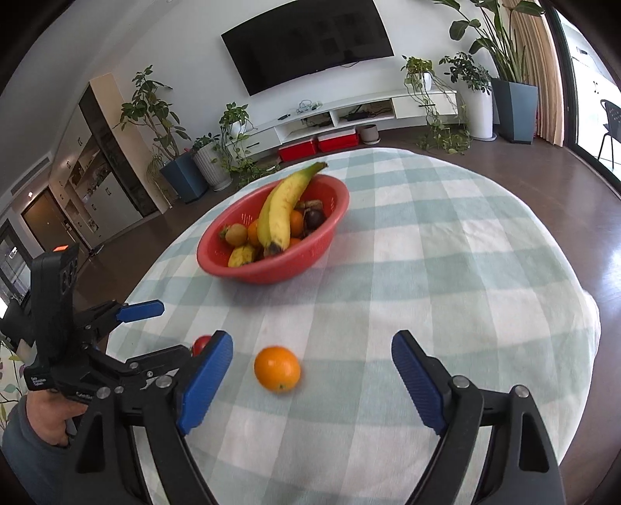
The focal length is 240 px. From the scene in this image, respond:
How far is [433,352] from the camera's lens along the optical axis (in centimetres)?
15.6

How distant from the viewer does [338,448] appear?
130 millimetres

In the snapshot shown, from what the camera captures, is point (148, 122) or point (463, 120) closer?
point (463, 120)

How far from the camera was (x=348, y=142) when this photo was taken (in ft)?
5.976

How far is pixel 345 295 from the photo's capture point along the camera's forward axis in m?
0.222

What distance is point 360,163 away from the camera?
1.409 ft

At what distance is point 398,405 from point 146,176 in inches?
131.13

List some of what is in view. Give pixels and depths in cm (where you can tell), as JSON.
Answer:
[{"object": "tomato", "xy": [201, 343]}, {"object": "bowl", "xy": [295, 260]}, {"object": "orange", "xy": [278, 369], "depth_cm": 16.1}]

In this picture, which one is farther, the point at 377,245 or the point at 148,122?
the point at 148,122

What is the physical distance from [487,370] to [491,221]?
182mm

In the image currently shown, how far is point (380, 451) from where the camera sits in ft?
0.392

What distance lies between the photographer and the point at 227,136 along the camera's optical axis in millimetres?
1930

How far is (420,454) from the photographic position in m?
0.108

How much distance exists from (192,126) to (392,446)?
2818 mm

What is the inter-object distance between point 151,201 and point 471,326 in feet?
11.412

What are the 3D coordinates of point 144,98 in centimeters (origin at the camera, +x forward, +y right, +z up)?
(165.6, -188.3, 193.4)

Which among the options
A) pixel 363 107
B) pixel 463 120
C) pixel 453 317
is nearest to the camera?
pixel 453 317

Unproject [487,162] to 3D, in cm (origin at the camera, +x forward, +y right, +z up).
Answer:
(112.4, 115.6, 70.2)
